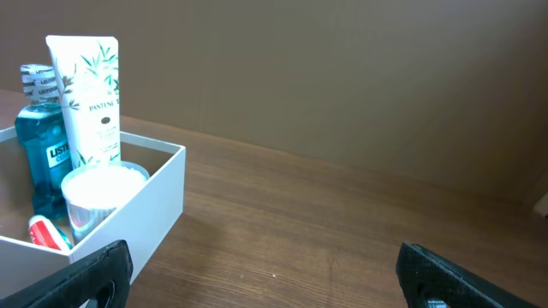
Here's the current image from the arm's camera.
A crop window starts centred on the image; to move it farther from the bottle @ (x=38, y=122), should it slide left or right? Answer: right
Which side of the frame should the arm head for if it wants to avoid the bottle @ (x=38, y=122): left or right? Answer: right
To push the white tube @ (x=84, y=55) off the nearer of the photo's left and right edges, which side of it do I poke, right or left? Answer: right
